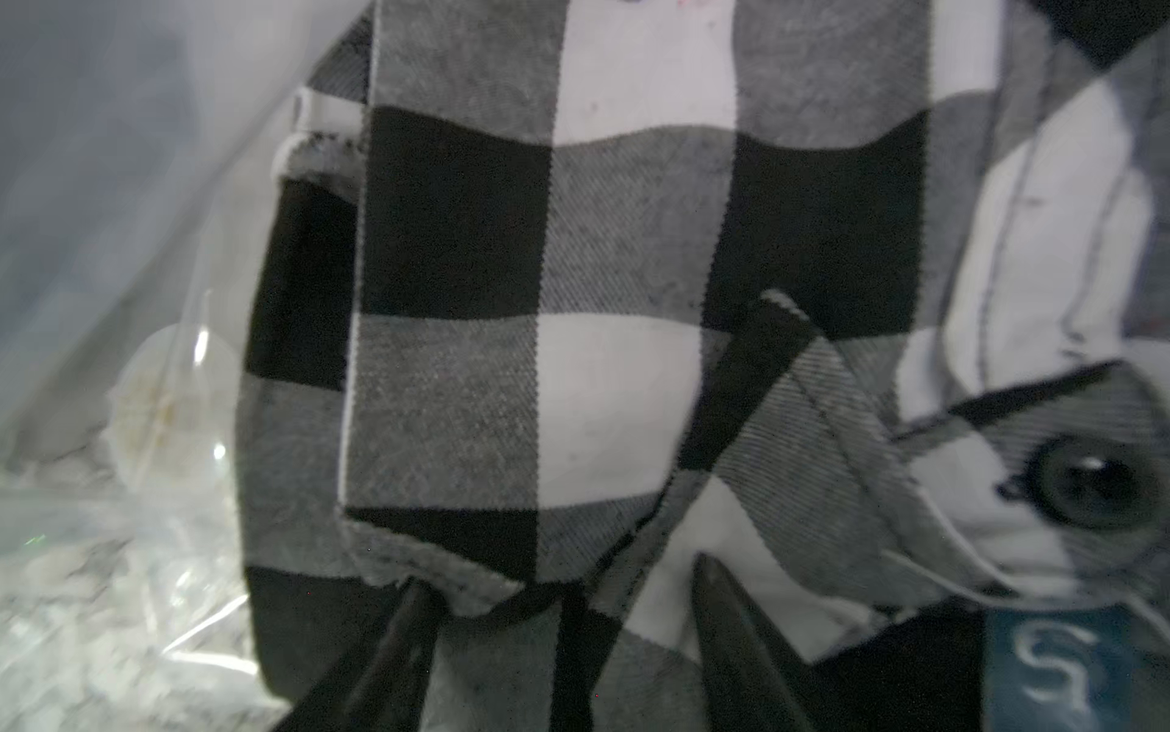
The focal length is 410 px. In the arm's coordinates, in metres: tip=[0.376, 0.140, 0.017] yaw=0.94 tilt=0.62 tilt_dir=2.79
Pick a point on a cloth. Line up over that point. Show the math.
Cloth: pixel (709, 276)
Going straight down, the gripper lands at: (578, 578)
Offset right in the image ≈ 0.033 m
Offset up in the image ≈ 0.069 m
Image right, in the arm's axes = (cos(yaw), sin(yaw)) = (cos(0.94), sin(0.94)) = (0.590, 0.808)
Image up, in the arm's axes = (-sin(yaw), cos(yaw)) = (-0.808, 0.590)
Move = offset right * image right + offset up * image up = 0.033 * (0.590, 0.808) + 0.069 * (-0.808, 0.590) = (-0.036, 0.067) m
Goal = tip + move = (0.376, 0.140) + (-0.036, 0.067) = (0.340, 0.207) m
Distance to move = sqrt((-0.036)^2 + 0.067^2) = 0.076 m
Lined up to begin with (within 0.02 m)? 0.076 >= 0.02, so no
